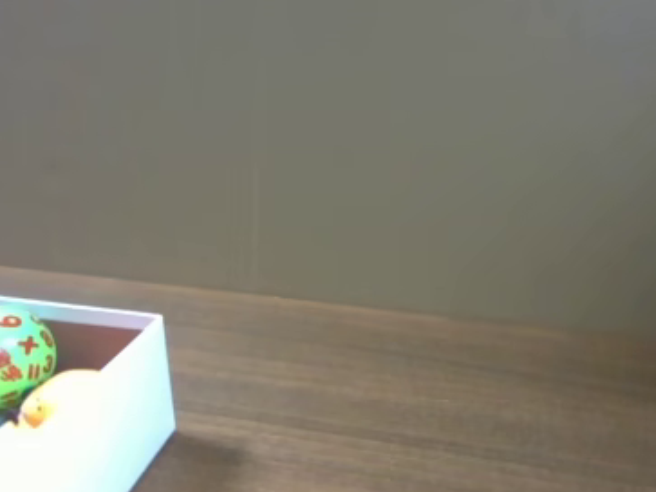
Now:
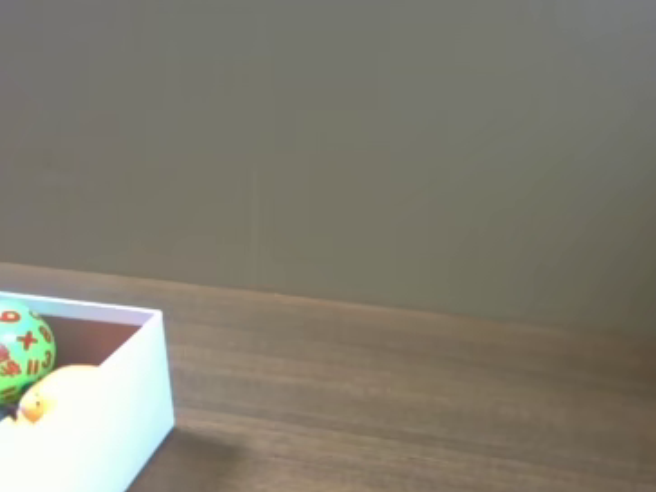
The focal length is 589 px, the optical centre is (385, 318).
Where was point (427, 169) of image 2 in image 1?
[426, 172]
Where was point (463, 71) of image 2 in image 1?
[462, 75]
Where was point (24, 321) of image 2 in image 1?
[25, 325]
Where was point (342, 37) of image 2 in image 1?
[341, 41]
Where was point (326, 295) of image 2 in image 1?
[325, 299]
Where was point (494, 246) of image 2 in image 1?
[493, 249]
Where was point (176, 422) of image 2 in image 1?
[177, 426]
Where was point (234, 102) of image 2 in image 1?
[233, 106]
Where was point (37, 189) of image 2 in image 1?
[36, 193]
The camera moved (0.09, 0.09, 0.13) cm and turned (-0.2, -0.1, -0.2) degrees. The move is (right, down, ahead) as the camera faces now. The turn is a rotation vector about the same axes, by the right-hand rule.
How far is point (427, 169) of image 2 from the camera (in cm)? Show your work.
Same point in image 1: (426, 172)
Lens distortion: small
Corrected for the turn = (426, 172) rotated by (0.2, 0.1, 0.2) degrees = (428, 170)
Parallax in x = 428 − 427 = 1 px, too small to triangulate
Estimated depth ≈ 58.0 cm
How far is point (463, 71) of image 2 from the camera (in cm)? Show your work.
Same point in image 1: (462, 75)
Lens distortion: small
Corrected for the turn = (462, 75) rotated by (0.2, 0.1, 0.2) degrees = (464, 73)
Parallax in y = 73 − 71 = 2 px, too small to triangulate
Estimated depth ≈ 53.7 cm
